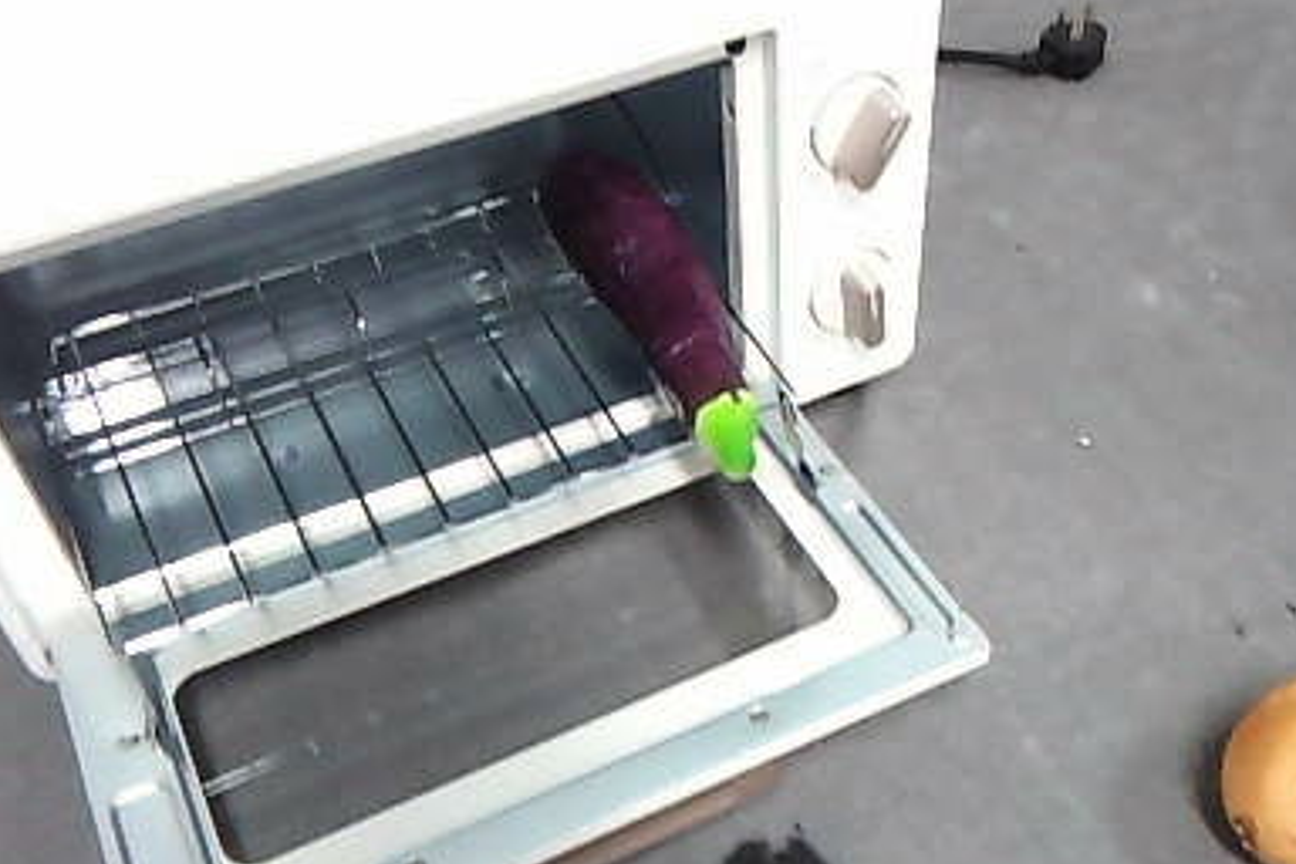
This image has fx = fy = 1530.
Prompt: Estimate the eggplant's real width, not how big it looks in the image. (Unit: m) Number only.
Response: 0.038

